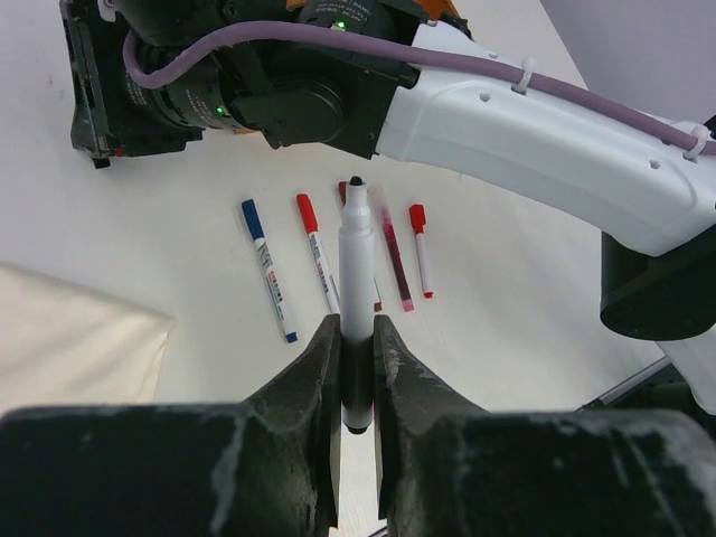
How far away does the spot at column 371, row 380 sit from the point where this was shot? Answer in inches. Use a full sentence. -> The spot at column 371, row 380 is at a depth of 4.7 in.
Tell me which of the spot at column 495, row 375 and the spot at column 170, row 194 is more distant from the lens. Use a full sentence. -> Between the spot at column 495, row 375 and the spot at column 170, row 194, the more distant from the lens is the spot at column 495, row 375.
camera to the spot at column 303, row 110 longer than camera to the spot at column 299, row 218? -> no
